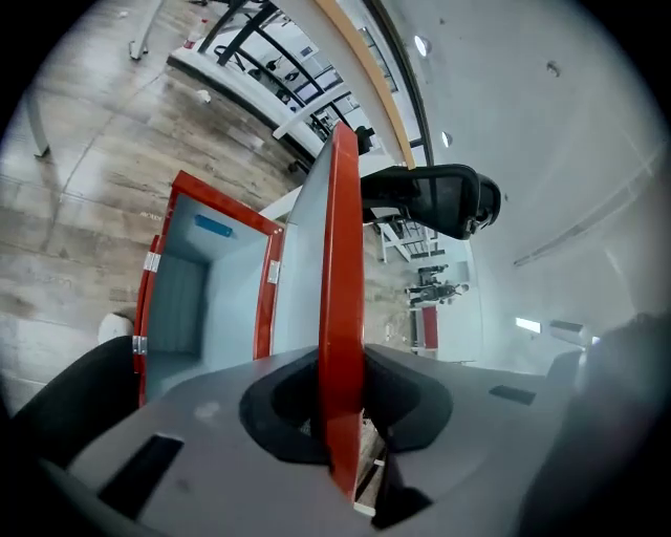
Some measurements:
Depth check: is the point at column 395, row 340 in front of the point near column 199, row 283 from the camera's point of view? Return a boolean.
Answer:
false
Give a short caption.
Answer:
Gripper holding a red-edged door open
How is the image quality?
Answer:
Wide fisheye view, slightly soft
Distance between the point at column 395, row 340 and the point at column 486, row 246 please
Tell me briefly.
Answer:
Straight line: 396.4cm.
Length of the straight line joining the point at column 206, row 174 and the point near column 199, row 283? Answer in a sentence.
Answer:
It comes to 50.4cm.
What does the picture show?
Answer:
A fisheye view of a gripper with black fingers holding the open door of a red-framed box with a pale interior, in a bright room with a wood-look floor.
